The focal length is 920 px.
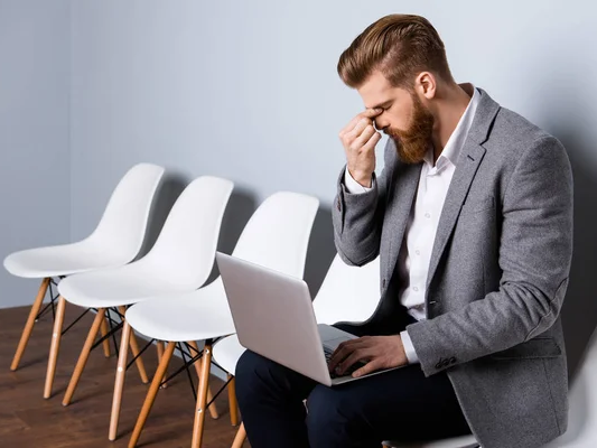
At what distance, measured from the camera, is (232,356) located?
234 centimetres

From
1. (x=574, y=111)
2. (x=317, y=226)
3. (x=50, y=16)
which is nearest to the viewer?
(x=574, y=111)

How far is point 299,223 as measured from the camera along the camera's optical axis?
277 centimetres

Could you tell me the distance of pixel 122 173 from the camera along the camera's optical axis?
4.20 m

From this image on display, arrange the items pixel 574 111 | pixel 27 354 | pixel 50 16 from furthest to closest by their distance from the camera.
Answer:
pixel 50 16, pixel 27 354, pixel 574 111

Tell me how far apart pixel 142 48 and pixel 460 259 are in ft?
8.19

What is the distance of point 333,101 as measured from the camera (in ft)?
9.43

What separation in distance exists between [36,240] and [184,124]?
4.28ft

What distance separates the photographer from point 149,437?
2907mm

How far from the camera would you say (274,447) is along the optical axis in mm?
1894

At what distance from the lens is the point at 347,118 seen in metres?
2.81

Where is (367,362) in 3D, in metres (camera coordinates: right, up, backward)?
(0.13, -0.26, -1.76)

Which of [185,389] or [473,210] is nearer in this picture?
[473,210]

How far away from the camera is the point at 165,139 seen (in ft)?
12.6

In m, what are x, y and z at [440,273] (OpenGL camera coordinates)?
(0.28, -0.10, -1.83)

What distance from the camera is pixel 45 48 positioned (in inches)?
175

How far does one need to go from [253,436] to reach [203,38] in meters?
1.97

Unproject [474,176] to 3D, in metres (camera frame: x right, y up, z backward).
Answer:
(0.34, 0.09, -1.78)

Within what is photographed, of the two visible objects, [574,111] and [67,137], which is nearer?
[574,111]

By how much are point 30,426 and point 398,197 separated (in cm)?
162

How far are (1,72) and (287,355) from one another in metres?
3.06

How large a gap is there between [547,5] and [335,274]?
3.00ft
